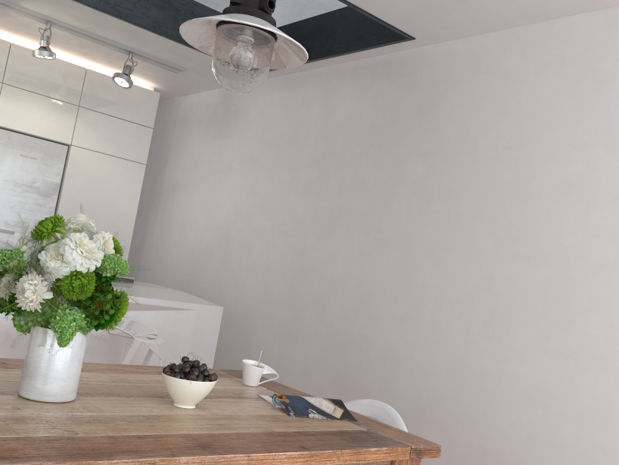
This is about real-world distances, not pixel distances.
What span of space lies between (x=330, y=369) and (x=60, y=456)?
2.74 metres

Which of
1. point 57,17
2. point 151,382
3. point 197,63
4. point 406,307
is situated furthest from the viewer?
point 197,63

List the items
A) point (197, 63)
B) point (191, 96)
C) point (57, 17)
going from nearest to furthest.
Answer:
1. point (57, 17)
2. point (197, 63)
3. point (191, 96)

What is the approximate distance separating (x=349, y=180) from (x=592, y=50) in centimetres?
156

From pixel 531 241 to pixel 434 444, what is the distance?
4.79 ft

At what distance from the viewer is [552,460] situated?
2.75 metres

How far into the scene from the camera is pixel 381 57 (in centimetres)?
399

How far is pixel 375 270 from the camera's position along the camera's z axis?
372 cm

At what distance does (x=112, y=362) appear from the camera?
3555 mm

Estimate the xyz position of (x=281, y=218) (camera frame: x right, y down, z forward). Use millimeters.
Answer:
(-189, -94, 4479)

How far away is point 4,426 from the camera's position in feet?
4.35

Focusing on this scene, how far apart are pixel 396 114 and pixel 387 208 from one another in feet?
1.79

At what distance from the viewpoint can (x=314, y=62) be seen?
14.3 feet

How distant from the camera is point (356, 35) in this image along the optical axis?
157 inches

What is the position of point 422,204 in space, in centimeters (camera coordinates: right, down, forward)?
(60, -15, 354)

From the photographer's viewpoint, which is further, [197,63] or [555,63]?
[197,63]

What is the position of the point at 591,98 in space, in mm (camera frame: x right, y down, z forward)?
(1230, -586, 2894)

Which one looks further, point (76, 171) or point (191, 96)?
point (191, 96)

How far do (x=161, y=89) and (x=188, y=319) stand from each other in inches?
107

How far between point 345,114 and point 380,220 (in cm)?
79

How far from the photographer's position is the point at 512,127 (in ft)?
10.4

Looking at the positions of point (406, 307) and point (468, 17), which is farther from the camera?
point (406, 307)

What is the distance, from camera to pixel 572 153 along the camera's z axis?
292cm
